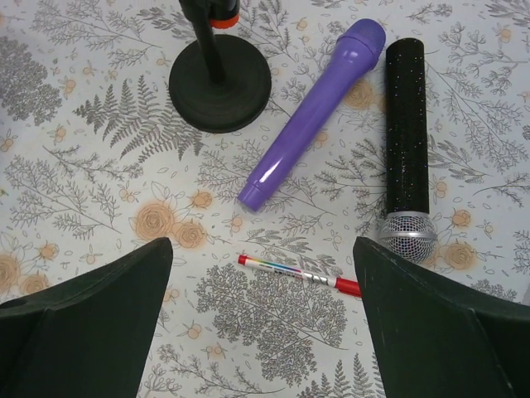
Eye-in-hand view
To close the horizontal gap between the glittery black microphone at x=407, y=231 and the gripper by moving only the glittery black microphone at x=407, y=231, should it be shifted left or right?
Left
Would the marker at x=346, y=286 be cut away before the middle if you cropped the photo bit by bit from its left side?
No
